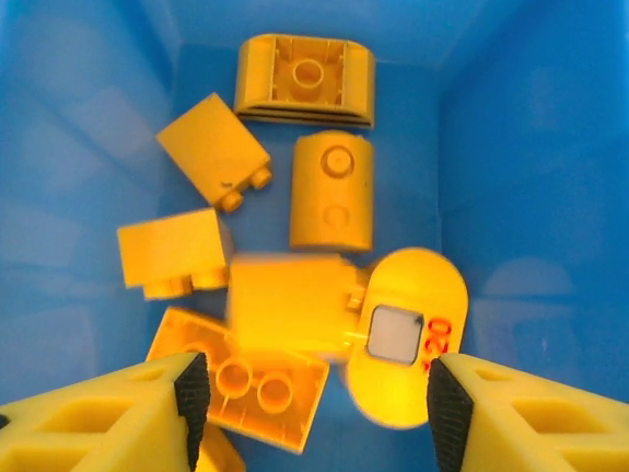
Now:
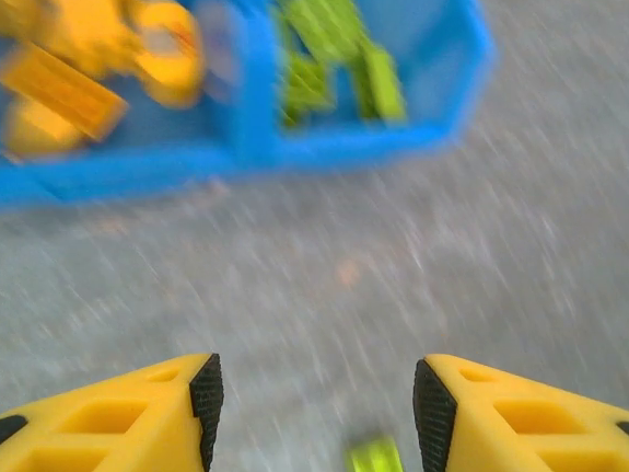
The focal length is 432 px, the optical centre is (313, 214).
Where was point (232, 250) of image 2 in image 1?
out of view
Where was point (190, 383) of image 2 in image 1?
on the gripper
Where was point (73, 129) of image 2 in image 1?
out of view
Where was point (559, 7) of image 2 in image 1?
out of view
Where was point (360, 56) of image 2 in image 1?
out of view
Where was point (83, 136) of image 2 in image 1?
out of view
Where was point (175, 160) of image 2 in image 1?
out of view
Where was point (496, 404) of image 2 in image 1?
on the gripper
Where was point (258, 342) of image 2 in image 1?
out of view
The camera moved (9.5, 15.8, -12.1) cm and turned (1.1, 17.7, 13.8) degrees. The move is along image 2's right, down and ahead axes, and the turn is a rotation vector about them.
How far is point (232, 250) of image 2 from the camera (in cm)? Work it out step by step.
In image 1: out of view, so can't triangulate
Depth by eye ≈ 29.6 cm
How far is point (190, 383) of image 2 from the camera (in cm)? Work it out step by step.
In image 1: it moves with the camera, so can't triangulate
Depth by eye ≈ 7.4 cm
